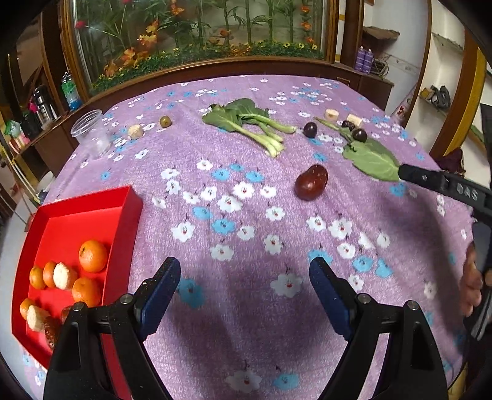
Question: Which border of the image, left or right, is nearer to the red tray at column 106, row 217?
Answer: left

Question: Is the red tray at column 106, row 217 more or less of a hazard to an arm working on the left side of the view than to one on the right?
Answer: more

